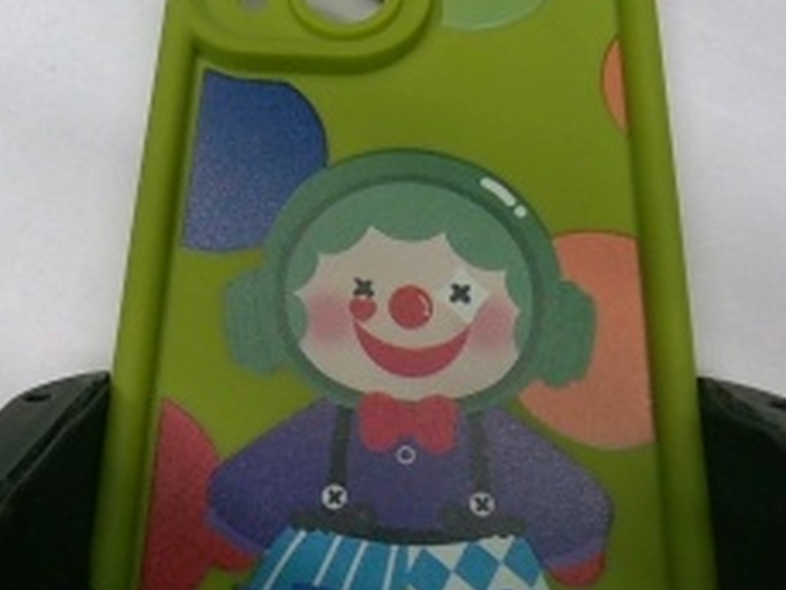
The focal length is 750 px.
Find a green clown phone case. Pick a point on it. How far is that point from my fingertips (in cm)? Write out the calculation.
Where the fingertips would meet: pixel (381, 403), depth ≈ 11.2 cm
Green clown phone case: pixel (406, 584), depth ≈ 7.8 cm
Ahead = object depth - fingertip depth = 7.8 - 11.2 = -3.4 cm
Right of the fingertips ≈ 0.0 cm
Down from the fingertips ≈ 1.7 cm
Distance = sqrt(ahead^2 + right^2 + down^2) = sqrt((-3.4)^2 + 0.0^2 + 1.7^2) = 3.8 cm
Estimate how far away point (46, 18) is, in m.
0.130
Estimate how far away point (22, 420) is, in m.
0.076
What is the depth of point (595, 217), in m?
0.088
